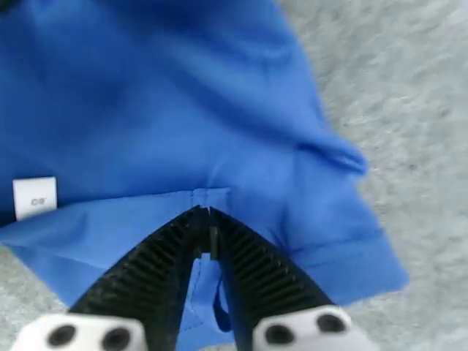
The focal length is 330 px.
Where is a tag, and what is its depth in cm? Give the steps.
Location: (34, 197)
Edges: (14, 200), (56, 197)
Apparent span = √((56 - 14)² + (200 - 197)²) = 42 px
True span ≈ 1.9 cm
Distance = focal length · true span / apparent span = 330 · 1.9 / 42 = 14.9 cm
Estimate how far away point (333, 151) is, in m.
0.144
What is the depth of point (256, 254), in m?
0.105
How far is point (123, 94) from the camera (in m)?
0.137
